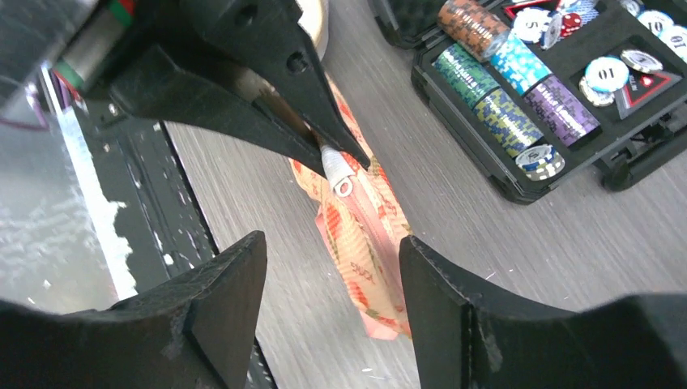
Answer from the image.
Q1. How far should you strafe to line up with the poker chip case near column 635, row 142? Report lengths in centimetres.
A1. 31.3 centimetres to the right

Q2. Does the TCP fall short of the zip slider after 1 centimetre along its heading?
A2. yes

Q3. Quick check: fingertips to the poker chip case, along the approach axis, how far? Report lengths in centimetres.
A3. about 19.4 centimetres

